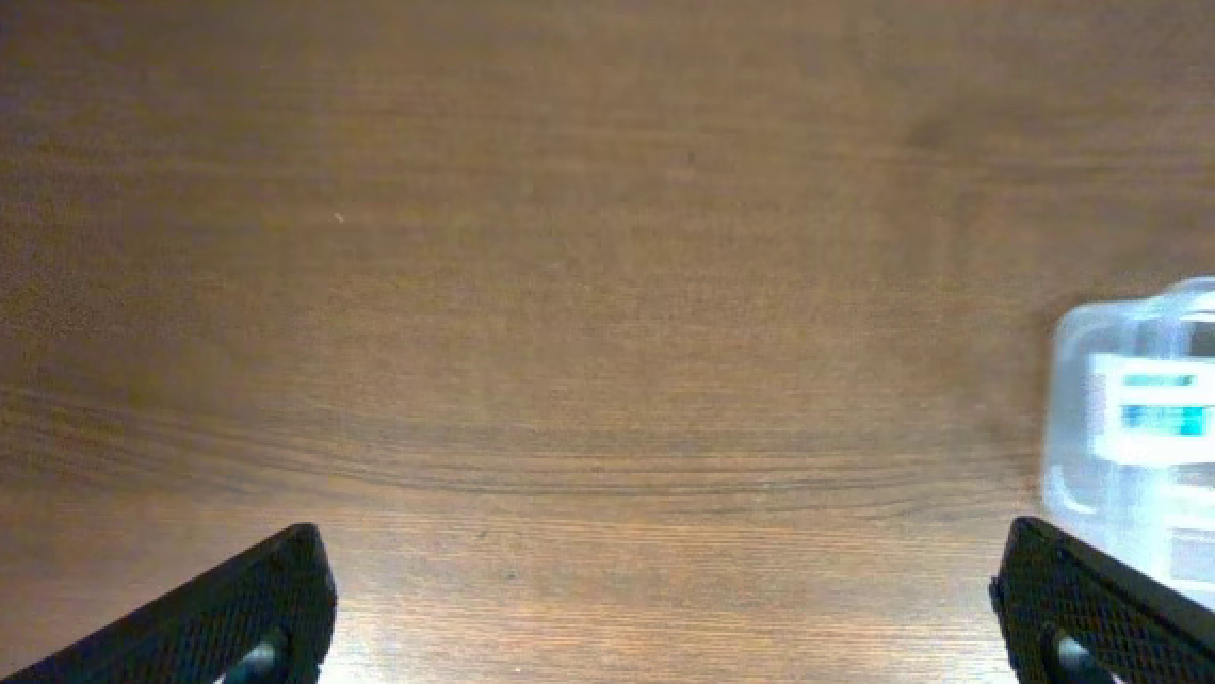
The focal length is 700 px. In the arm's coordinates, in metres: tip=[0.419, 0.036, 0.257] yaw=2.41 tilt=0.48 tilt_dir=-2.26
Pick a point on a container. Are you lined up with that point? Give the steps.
Container: pixel (1196, 433)
Spot straight below the gripper: (680, 394)
Error right in the picture ≈ 0.240 m
Error up in the picture ≈ -0.012 m
Picture right, in the arm's axes = (cos(yaw), sin(yaw)) = (cos(2.41), sin(2.41)) = (-0.744, 0.668)
Picture up, in the arm's axes = (-sin(yaw), cos(yaw)) = (-0.668, -0.744)
Move = error right × picture right + error up × picture up = 0.240 × (-0.744, 0.668) + (-0.012) × (-0.668, -0.744) = (-0.171, 0.169) m
Goal = tip + move = (0.419, 0.036) + (-0.171, 0.169) = (0.248, 0.205) m
Distance to move = √((-0.171)² + 0.169²) = 0.240 m
Lined up (within 0.02 m)? 0.240 ≥ 0.02, so no
